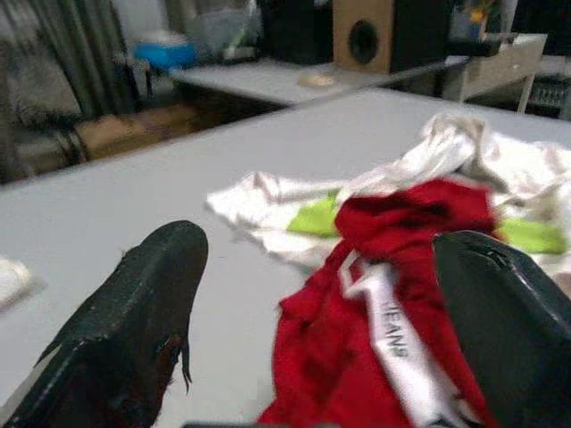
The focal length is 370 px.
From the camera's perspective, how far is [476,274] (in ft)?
0.259

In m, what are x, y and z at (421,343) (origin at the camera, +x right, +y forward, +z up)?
(0.076, 0.203, -0.072)

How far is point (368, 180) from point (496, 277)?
1.060ft

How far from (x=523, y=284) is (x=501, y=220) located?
12.21 inches

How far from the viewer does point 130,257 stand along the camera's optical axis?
7.6 cm

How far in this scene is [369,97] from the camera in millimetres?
778

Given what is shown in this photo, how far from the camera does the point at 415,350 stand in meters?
0.201

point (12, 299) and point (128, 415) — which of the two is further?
point (12, 299)

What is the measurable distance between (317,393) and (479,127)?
0.364 m

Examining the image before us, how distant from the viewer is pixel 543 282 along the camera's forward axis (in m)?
0.068

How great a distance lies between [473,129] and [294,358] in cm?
34.9

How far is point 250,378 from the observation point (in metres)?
0.230

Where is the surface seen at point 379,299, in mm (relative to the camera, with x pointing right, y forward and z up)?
(56, 218, -50)

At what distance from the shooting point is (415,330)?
20.8 centimetres

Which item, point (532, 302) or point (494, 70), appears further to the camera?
point (494, 70)

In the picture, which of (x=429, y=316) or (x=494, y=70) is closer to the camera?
(x=429, y=316)

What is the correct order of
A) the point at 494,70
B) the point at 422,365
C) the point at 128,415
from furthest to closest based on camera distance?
1. the point at 494,70
2. the point at 422,365
3. the point at 128,415

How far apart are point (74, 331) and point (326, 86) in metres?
0.882

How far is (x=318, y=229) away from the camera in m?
0.353

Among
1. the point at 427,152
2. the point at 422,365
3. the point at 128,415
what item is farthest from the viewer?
the point at 427,152

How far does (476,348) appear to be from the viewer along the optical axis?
3.12 inches

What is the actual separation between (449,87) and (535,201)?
2.943 feet

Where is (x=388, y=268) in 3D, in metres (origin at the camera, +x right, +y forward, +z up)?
(0.064, 0.227, -0.033)
